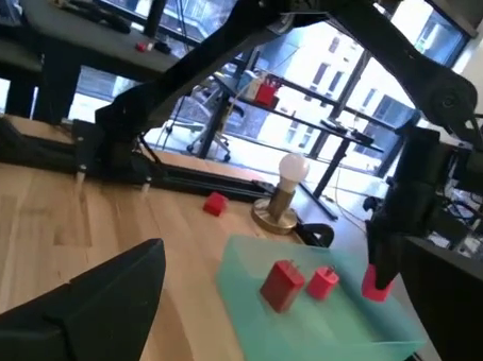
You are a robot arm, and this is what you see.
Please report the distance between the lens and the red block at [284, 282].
Roughly 47.7 centimeters.
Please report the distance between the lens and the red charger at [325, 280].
Roughly 54.3 centimeters.
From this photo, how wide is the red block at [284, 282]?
Roughly 4.7 centimeters.
